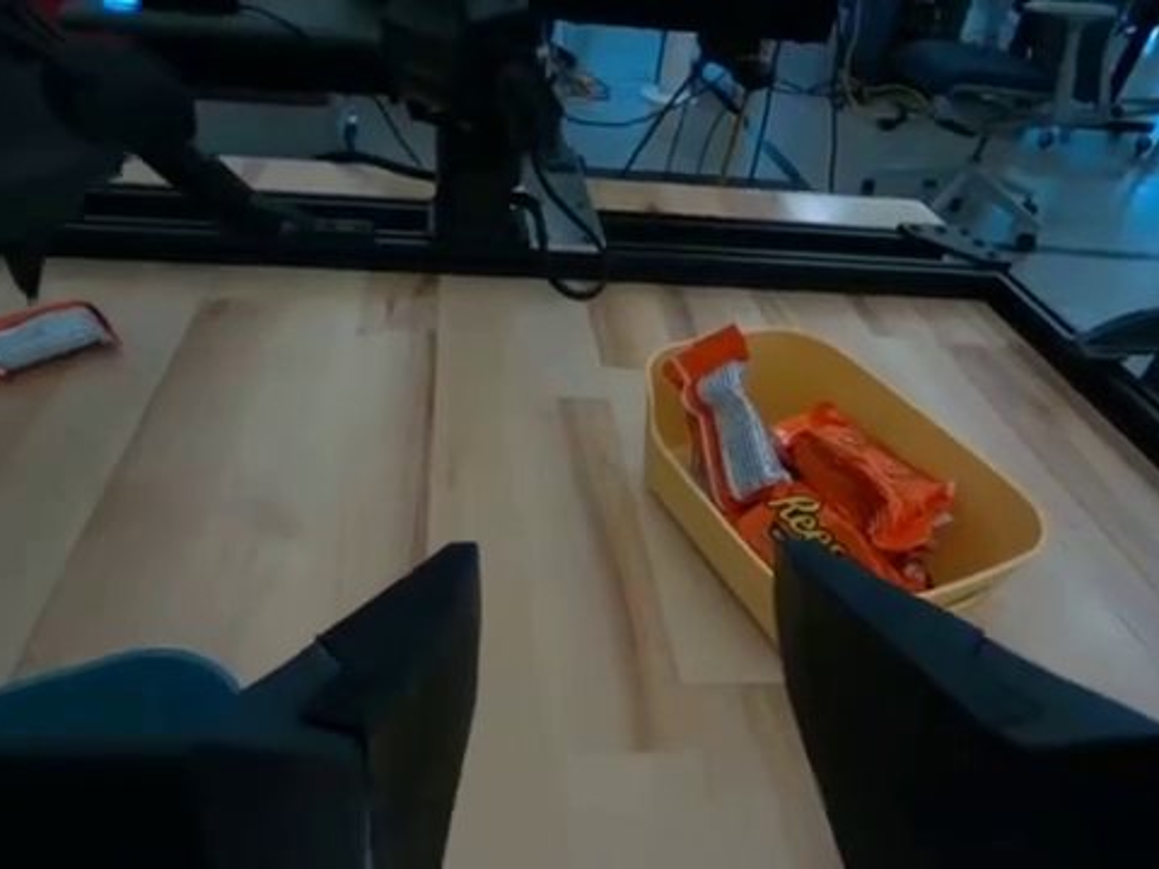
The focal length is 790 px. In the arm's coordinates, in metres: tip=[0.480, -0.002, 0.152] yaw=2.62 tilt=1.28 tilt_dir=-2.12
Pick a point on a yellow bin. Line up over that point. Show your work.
Yellow bin: pixel (988, 520)
Spot straight below the gripper: below the image
Offset right in the image ≈ 0.173 m
Offset up in the image ≈ 0.146 m
Image right, in the arm's axes = (cos(yaw), sin(yaw)) = (cos(2.62), sin(2.62)) = (-0.867, 0.498)
Image up, in the arm's axes = (-sin(yaw), cos(yaw)) = (-0.498, -0.867)
Move = offset right × image right + offset up × image up = 0.173 × (-0.867, 0.498) + 0.146 × (-0.498, -0.867) = (-0.223, -0.040) m
New position = tip + move = (0.480, -0.002) + (-0.223, -0.040) = (0.257, -0.042) m
Length of the move = √((-0.223)² + (-0.040)²) = 0.227 m
Lined up before moving (within 0.02 m)? 0.227 ≥ 0.02, so no
